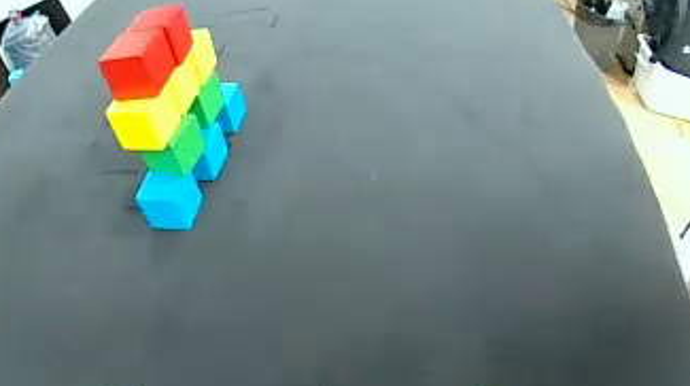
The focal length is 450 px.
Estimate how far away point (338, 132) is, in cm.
33.1
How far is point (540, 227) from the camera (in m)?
0.261
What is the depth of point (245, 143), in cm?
33.6
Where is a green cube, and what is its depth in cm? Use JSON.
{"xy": [181, 155], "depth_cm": 26.8}
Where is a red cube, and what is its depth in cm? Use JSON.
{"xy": [139, 60], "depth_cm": 21.5}
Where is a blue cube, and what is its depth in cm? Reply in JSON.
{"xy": [166, 198], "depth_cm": 27.0}
